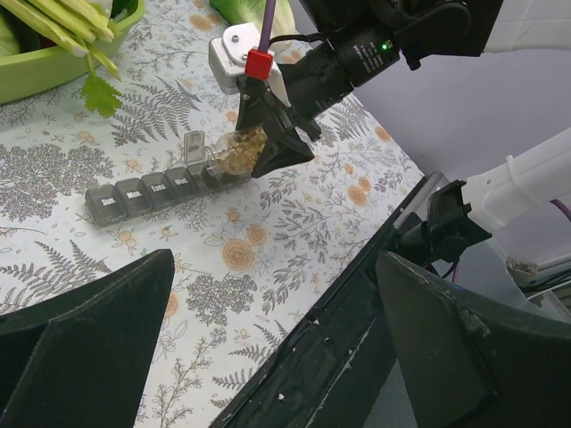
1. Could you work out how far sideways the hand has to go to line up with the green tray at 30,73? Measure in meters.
It comes to 0.241 meters to the left.
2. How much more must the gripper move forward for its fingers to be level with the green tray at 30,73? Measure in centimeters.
Around 23.9 centimeters to go.
